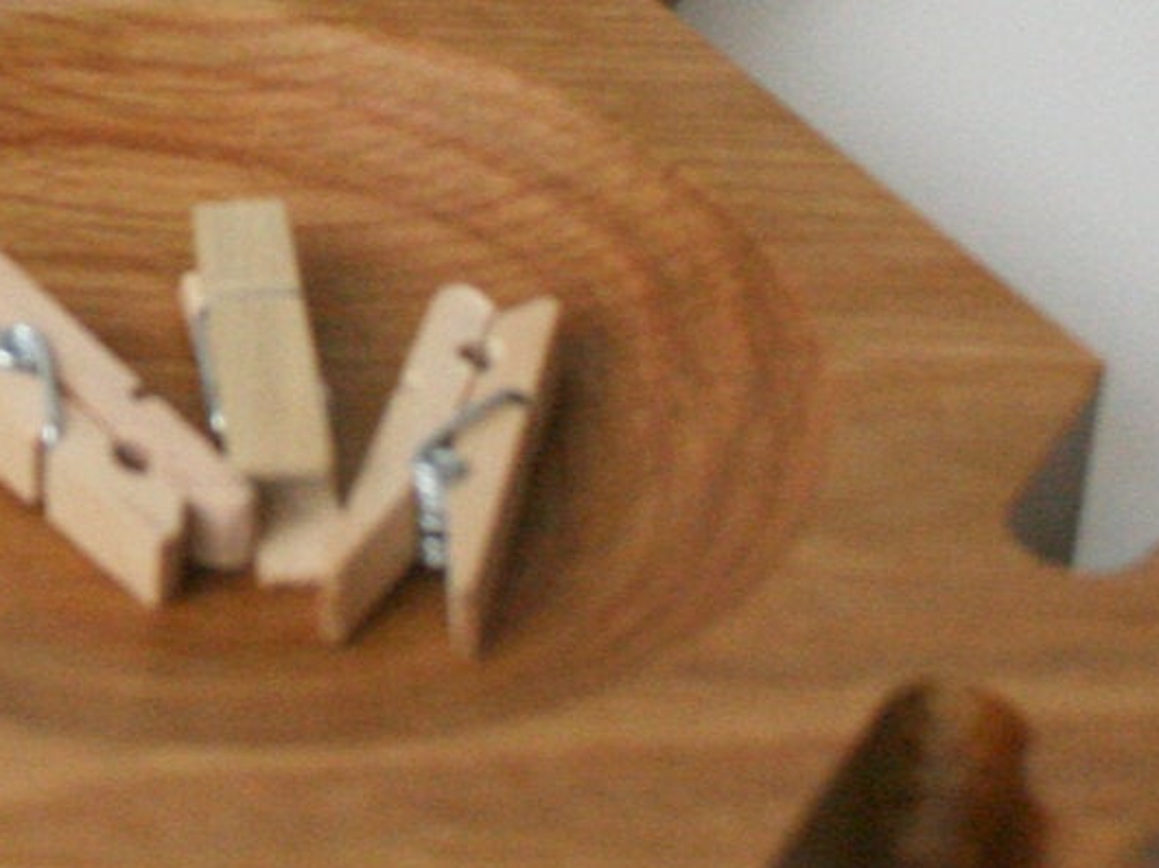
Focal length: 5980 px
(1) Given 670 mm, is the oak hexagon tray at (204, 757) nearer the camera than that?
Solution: yep
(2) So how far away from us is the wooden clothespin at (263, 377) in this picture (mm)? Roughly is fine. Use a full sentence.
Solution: The distance between the lens and the wooden clothespin at (263, 377) is 408 mm.
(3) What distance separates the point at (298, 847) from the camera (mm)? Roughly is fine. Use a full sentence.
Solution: Looking through the camera, the point at (298, 847) is about 370 mm away.
